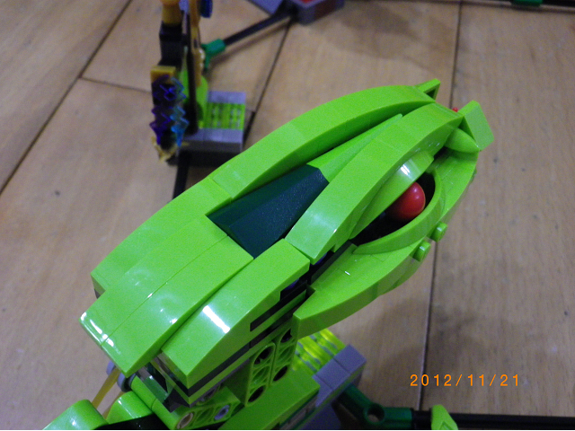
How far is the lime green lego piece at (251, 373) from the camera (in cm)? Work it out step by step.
Opposite edges: (275, 345), (232, 391)
True size: about 1.6 cm
Size in pixels = sqrt((275 - 232)^2 + (391 - 345)^2) = 63 px
Focal length: about 680 px
Distance from the camera = focal length * true size / size in pixels = 680 * 1.6 / 63 = 17.3 cm
